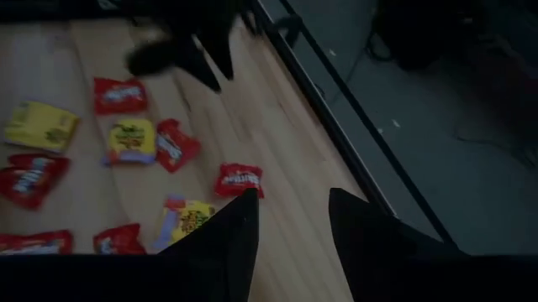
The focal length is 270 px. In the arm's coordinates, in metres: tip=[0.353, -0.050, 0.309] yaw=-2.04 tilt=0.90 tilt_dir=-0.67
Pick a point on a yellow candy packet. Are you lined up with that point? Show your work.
Yellow candy packet: at (42, 124)
Going straight down, the gripper lands at: (224, 276)
Error right in the picture ≈ -0.280 m
Error up in the picture ≈ 0.190 m
Picture right, in the arm's axes = (cos(yaw), sin(yaw)) = (cos(-2.04), sin(-2.04)) = (-0.452, -0.892)
Picture up, in the arm's axes = (-sin(yaw), cos(yaw)) = (0.892, -0.452)
Move = error right × picture right + error up × picture up = -0.280 × (-0.452, -0.892) + 0.190 × (0.892, -0.452) = (0.296, 0.164) m
Target = tip + move = (0.353, -0.050) + (0.296, 0.164) = (0.649, 0.114) m
Distance to move = √(0.296² + 0.164²) = 0.338 m
Lined up (within 0.02 m)? 0.338 ≥ 0.02, so no
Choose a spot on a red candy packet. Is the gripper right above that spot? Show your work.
Red candy packet: at (29, 179)
Going straight down, the gripper lands at: (224, 276)
Error right in the picture ≈ -0.263 m
Error up in the picture ≈ 0.105 m
Picture right, in the arm's axes = (cos(yaw), sin(yaw)) = (cos(-2.04), sin(-2.04)) = (-0.452, -0.892)
Picture up, in the arm's axes = (-sin(yaw), cos(yaw)) = (0.892, -0.452)
Move = error right × picture right + error up × picture up = -0.263 × (-0.452, -0.892) + 0.105 × (0.892, -0.452) = (0.213, 0.187) m
Target = tip + move = (0.353, -0.050) + (0.213, 0.187) = (0.566, 0.137) m
Distance to move = √(0.213² + 0.187²) = 0.283 m
Lined up (within 0.02 m)? 0.283 ≥ 0.02, so no
